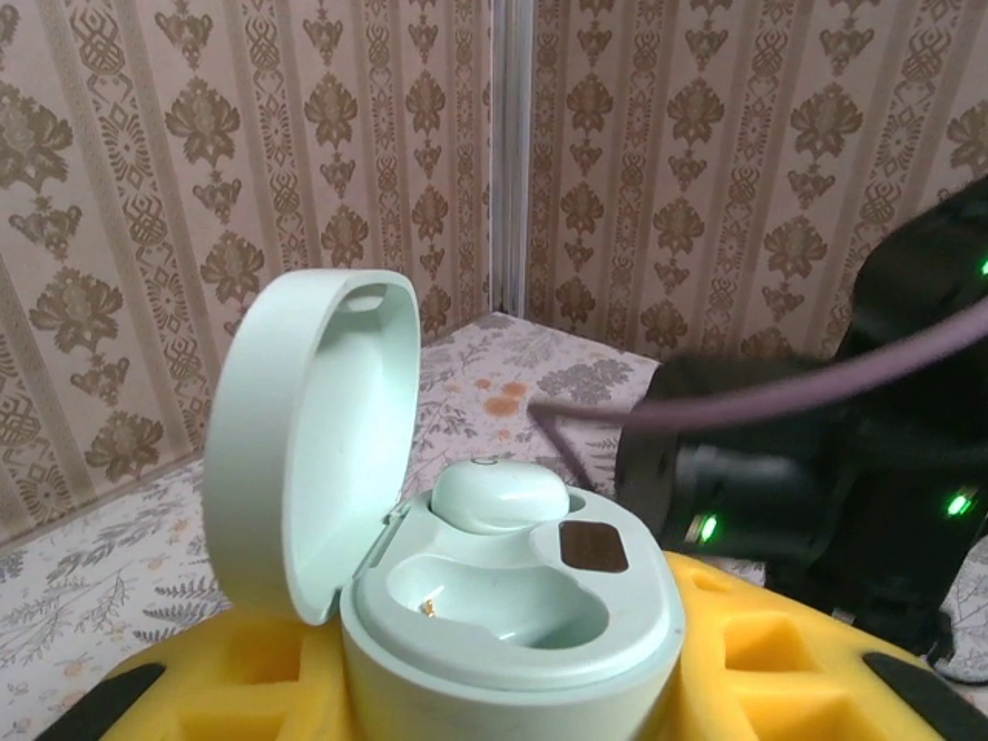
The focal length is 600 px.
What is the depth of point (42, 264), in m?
0.470
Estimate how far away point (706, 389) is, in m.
0.186
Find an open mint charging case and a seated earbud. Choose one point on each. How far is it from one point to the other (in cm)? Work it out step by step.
Open mint charging case: pixel (511, 616), depth ≈ 7.0 cm
Seated earbud: pixel (494, 497), depth ≈ 8.7 cm
Gap across the image ≈ 1.0 cm
Depth gap = 8.7 - 7.0 = 1.7 cm
Straight-line distance = √(gap across the image² + depth gap²) = √(1.0² + 1.7²) = 2.0 cm
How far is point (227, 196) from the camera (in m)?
0.572
